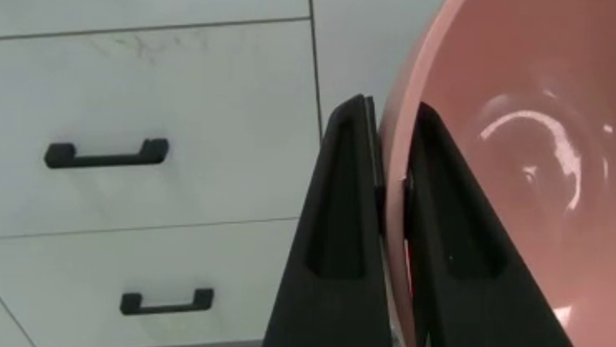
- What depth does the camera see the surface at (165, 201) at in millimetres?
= 545
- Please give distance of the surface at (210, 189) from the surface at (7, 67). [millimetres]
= 196
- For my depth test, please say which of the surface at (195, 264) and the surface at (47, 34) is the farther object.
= surface at (195, 264)
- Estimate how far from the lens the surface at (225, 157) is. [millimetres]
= 507
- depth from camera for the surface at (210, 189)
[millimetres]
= 535
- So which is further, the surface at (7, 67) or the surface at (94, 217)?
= surface at (94, 217)
